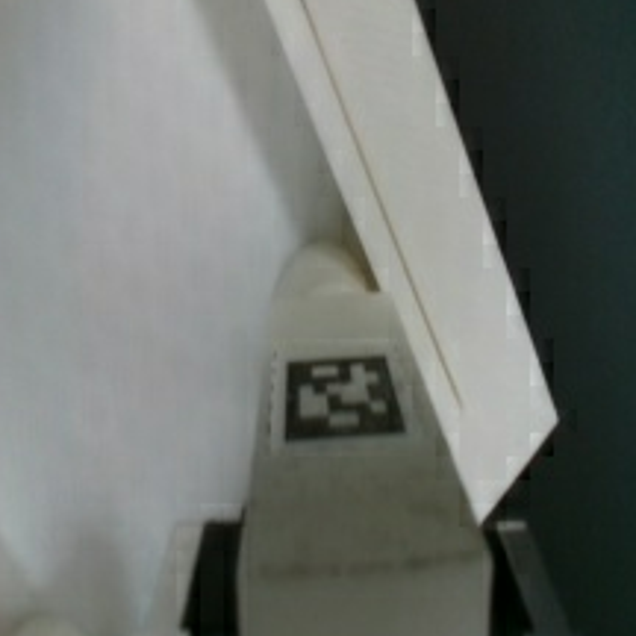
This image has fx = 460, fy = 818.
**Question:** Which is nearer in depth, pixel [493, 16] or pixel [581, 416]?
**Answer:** Pixel [493, 16] is in front.

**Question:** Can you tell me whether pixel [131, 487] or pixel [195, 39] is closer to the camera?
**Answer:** Pixel [195, 39] is in front.

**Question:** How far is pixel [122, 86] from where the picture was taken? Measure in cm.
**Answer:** Its depth is about 13 cm.

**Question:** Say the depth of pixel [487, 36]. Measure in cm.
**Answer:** Depth: 14 cm.

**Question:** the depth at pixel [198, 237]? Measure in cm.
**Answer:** Roughly 14 cm from the viewpoint.

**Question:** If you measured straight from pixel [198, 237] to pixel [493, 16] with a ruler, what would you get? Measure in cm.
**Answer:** It's about 9 cm.

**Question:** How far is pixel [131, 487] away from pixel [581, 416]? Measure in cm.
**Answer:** I get 15 cm.

